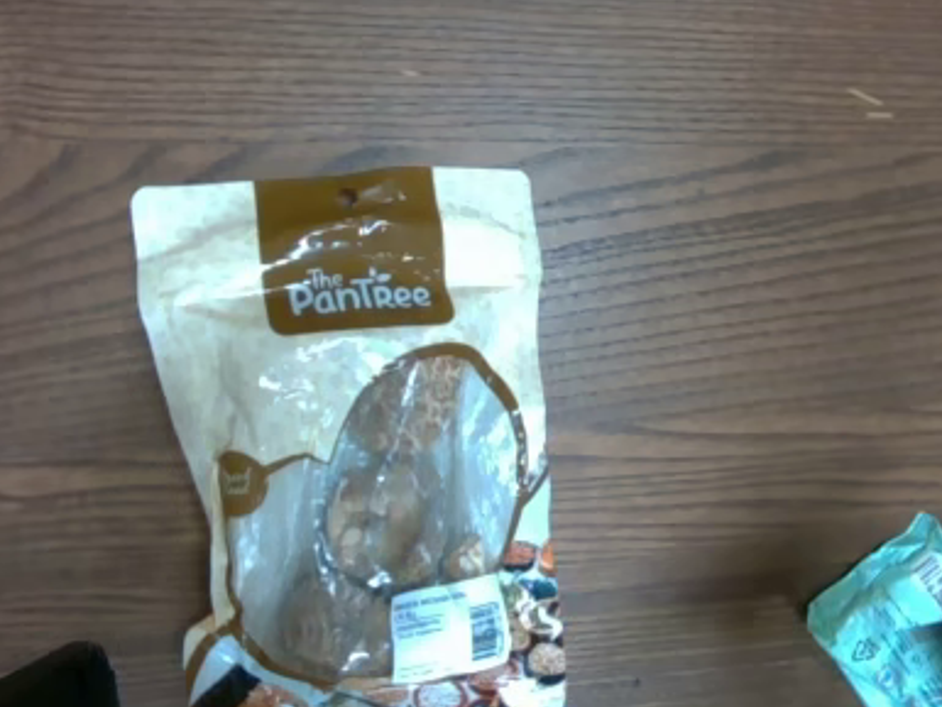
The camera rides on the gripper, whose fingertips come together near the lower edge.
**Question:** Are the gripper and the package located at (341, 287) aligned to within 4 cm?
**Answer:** No.

